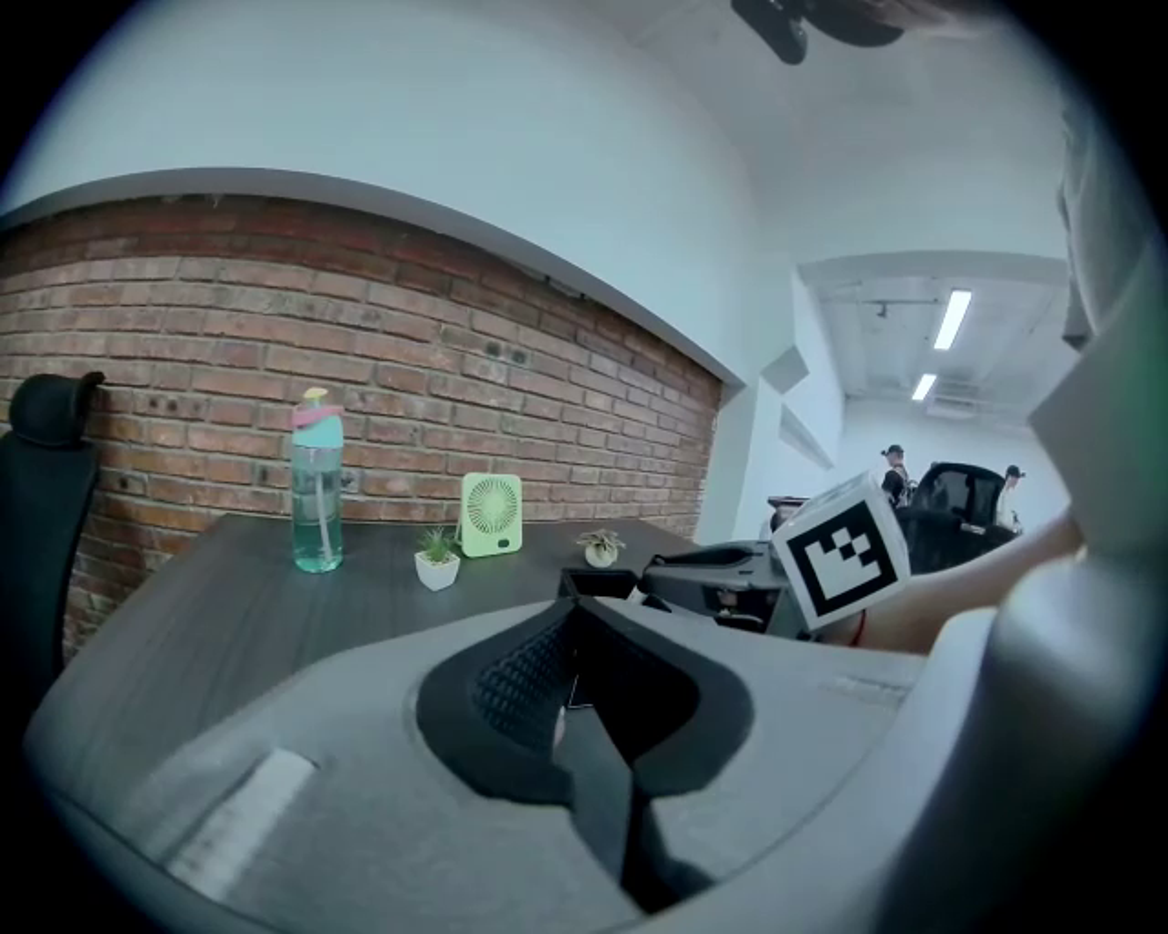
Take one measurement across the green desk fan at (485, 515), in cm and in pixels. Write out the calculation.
Actual size: about 12.6 cm
Opposite edges: (460, 515), (521, 515)
Size in pixels = 521 - 460 = 61 px
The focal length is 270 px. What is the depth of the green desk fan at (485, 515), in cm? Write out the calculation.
Depth = focal length * actual size / size in pixels = 270 * 12.6 / 61 = 55.8 cm
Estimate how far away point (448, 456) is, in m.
0.620
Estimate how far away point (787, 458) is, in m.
2.224
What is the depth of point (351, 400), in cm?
47.6
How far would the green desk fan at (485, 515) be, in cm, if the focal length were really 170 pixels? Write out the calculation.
Depth = focal length * actual size / size in pixels = 170 * 12.6 / 61 = 35.1 cm
